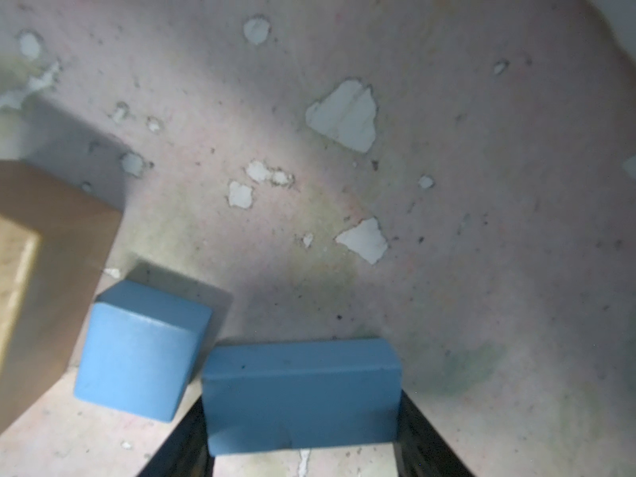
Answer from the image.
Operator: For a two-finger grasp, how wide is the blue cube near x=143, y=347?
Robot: 3.0 centimeters
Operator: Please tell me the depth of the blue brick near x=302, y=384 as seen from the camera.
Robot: 8.0 centimeters
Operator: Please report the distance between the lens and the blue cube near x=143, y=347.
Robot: 7.5 centimeters
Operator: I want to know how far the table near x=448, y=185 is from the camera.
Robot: 8.6 centimeters
